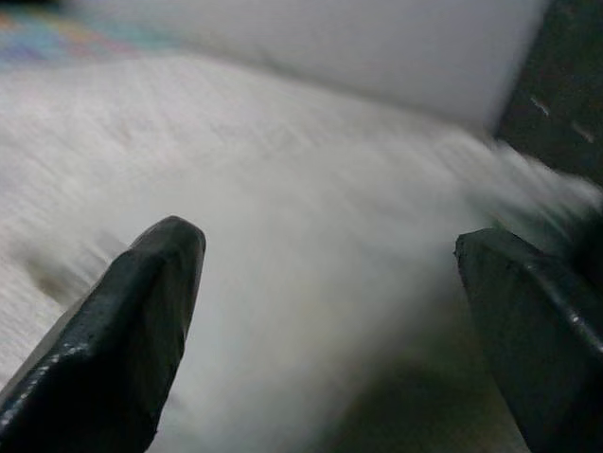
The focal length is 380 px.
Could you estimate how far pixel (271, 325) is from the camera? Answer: Pixel (271, 325) is at a depth of 7.6in.
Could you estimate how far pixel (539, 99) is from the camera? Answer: Pixel (539, 99) is at a depth of 32.9in.
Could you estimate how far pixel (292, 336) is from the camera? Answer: Pixel (292, 336) is at a depth of 7.4in.
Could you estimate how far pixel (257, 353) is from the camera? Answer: Pixel (257, 353) is at a depth of 7.1in.
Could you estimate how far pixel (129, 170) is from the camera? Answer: Pixel (129, 170) is at a depth of 22.8in.
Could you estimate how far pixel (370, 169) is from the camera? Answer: Pixel (370, 169) is at a depth of 13.4in.
